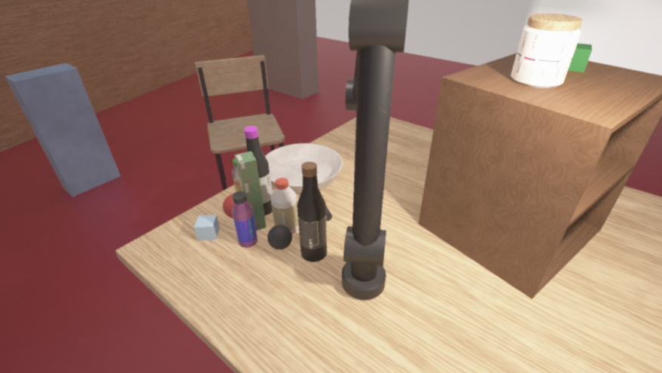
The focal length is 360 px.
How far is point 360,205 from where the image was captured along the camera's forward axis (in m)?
0.619

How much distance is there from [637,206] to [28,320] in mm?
2420

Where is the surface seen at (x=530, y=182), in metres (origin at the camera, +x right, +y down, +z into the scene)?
(0.345, -0.006, 0.628)

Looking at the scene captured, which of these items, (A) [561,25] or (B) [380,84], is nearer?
(B) [380,84]

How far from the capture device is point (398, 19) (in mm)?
459

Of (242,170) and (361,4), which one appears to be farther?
(242,170)

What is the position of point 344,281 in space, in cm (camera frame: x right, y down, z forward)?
(2.7, 18.7, 71.8)

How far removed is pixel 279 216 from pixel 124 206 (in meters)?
2.021

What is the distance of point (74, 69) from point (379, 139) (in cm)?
248.1

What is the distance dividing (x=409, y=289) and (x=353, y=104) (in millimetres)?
408

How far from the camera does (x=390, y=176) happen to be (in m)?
1.081

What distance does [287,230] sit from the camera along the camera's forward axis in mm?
816

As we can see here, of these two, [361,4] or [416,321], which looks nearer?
[361,4]

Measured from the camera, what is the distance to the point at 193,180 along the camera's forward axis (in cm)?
267.7

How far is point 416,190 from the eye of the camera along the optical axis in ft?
3.353

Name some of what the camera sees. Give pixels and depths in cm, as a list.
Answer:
- box [251, 185]: 81.8 cm
- block [206, 227]: 84.3 cm
- jar [546, 50]: 60.1 cm
- bottle [244, 220]: 79.8 cm

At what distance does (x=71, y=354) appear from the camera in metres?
1.571

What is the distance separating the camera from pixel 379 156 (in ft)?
1.873
